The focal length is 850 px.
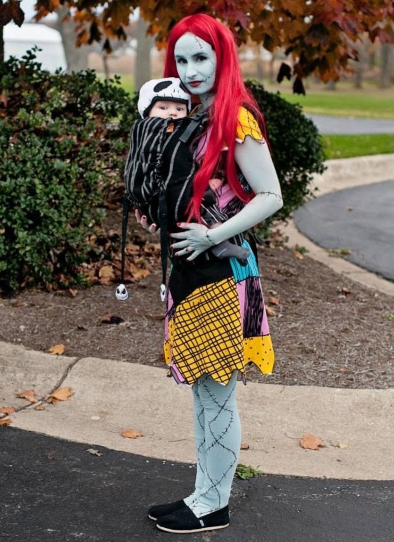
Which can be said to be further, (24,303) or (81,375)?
(24,303)

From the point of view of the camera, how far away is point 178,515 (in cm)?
332

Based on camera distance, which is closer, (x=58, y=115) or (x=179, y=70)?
(x=179, y=70)

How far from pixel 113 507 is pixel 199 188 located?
1409 mm

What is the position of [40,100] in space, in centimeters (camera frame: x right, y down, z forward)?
(-112, -122, 611)

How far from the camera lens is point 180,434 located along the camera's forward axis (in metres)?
4.24

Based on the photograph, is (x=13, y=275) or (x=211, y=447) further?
(x=13, y=275)

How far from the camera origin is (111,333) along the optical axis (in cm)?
537

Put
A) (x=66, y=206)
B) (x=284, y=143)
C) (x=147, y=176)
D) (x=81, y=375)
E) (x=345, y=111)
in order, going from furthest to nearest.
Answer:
1. (x=345, y=111)
2. (x=284, y=143)
3. (x=66, y=206)
4. (x=81, y=375)
5. (x=147, y=176)

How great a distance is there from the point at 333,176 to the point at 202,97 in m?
11.1

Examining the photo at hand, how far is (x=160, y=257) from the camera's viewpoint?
712 centimetres

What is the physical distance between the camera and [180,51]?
9.91 ft

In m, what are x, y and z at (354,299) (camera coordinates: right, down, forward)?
(1.21, 0.22, 6.53)

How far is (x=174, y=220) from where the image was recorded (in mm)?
3082

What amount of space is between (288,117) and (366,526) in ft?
16.1

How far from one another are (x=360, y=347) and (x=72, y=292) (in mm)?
2085

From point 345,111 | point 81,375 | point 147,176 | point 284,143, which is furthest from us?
point 345,111

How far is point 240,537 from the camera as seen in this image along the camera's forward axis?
3279 mm

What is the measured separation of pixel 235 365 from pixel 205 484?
0.54 meters

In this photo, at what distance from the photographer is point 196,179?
9.75ft

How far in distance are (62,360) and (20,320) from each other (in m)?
0.74

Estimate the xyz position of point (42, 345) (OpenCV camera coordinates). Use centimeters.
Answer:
(-95, 46, 520)

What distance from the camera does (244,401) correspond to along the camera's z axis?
14.9 ft
